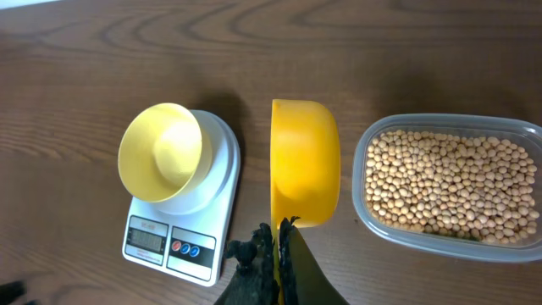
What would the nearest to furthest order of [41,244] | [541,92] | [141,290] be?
1. [541,92]
2. [141,290]
3. [41,244]

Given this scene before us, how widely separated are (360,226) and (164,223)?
25.0 centimetres

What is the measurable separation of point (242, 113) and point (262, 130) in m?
0.04

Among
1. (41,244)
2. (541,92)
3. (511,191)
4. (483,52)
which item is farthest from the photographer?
(41,244)

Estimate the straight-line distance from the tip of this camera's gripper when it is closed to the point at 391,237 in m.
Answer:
0.18

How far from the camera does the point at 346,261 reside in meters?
0.31

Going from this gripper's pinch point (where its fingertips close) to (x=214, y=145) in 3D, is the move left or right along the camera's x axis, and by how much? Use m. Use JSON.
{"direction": "left", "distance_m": 0.067}

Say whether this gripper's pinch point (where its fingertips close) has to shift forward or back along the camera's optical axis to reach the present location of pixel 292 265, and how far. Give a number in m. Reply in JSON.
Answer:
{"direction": "back", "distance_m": 0.024}

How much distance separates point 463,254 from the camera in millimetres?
221

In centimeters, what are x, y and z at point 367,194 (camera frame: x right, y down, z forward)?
(9.4, 4.1, 25.8)

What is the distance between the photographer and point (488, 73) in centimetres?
30.9

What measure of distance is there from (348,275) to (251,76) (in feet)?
0.95

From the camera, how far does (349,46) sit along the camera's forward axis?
369mm

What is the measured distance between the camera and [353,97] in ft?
1.15

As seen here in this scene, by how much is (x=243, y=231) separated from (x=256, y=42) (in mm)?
275

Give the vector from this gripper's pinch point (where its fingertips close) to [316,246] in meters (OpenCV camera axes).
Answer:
(0.056, 0.077, 0.228)

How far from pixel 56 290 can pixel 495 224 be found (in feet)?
1.90

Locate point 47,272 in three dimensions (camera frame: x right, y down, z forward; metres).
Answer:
(-0.356, 0.195, 0.438)

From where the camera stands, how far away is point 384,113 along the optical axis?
0.33 metres

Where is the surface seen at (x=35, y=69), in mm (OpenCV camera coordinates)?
(-494, -174, 577)

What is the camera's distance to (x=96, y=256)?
41.5 centimetres

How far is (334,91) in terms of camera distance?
36.0 cm

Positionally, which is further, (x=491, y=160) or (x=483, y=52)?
(x=483, y=52)

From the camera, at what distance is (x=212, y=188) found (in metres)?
0.34

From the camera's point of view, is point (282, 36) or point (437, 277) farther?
point (282, 36)

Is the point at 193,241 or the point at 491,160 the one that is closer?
the point at 491,160

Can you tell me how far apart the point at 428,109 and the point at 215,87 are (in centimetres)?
28.9
